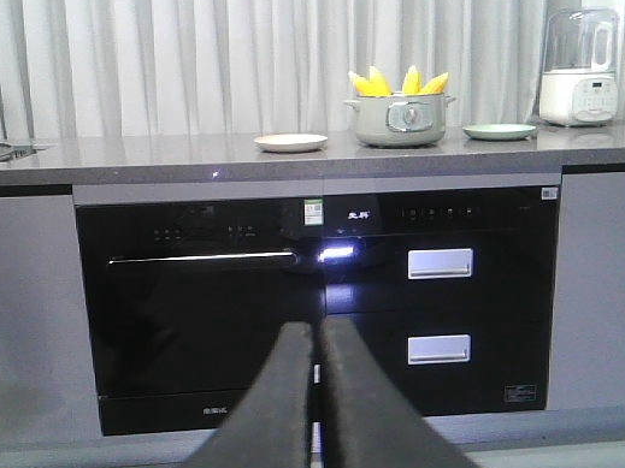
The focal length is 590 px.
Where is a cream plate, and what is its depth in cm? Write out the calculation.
Position in the image: (281, 142)
Edge pixels: (255, 143), (324, 143)
Apparent span = 324 - 255 = 69 px
Physical span ≈ 17.8 cm
Distance = focal length · physical span / apparent span = 590 · 17.8 / 69 = 152.2 cm
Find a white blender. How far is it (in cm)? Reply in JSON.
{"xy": [581, 94], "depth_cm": 186.2}
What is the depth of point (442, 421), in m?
1.63
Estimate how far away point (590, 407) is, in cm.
165.1
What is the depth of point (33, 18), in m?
1.89
